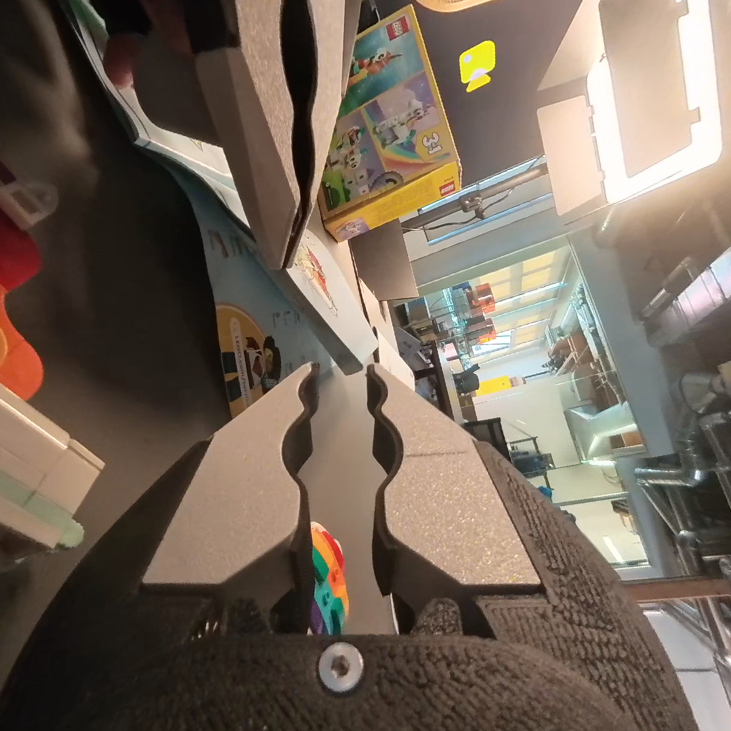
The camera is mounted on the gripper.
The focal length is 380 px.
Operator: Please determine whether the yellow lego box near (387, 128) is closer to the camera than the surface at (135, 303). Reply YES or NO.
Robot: NO
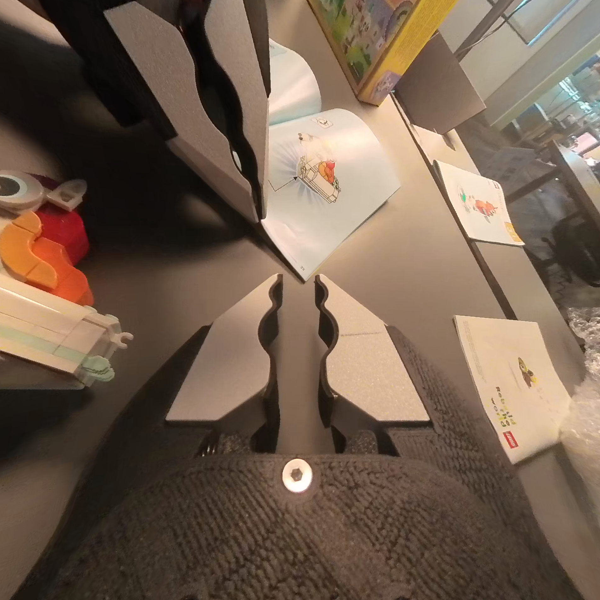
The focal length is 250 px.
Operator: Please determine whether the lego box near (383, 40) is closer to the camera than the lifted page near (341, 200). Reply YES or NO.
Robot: NO
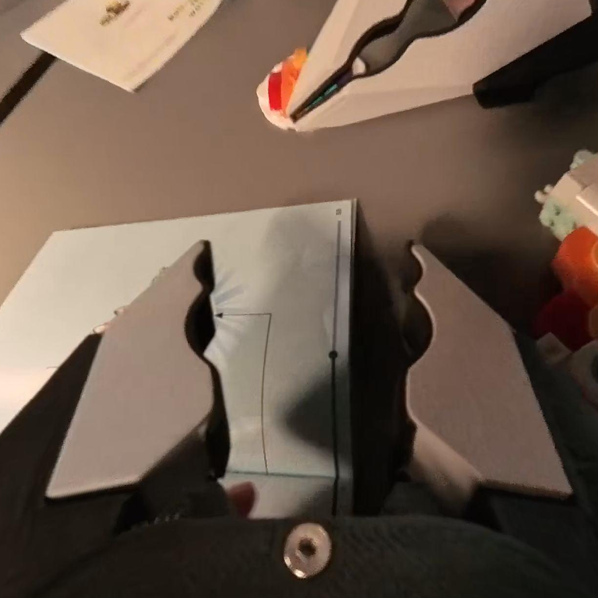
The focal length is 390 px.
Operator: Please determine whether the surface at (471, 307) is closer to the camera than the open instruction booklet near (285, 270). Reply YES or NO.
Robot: YES
